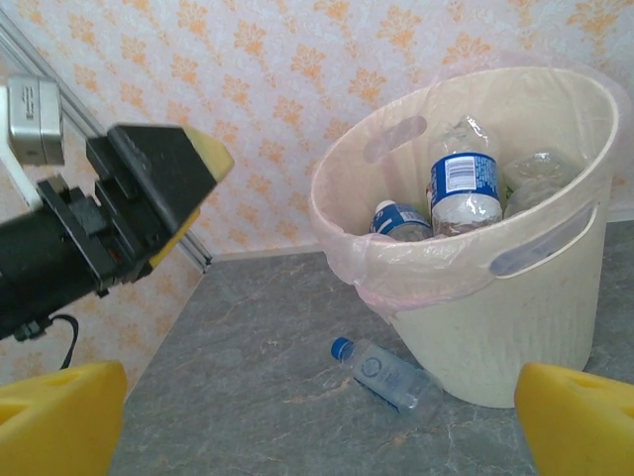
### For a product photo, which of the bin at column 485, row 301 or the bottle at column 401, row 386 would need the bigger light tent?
the bin

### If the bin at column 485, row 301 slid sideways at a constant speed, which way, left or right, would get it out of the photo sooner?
right

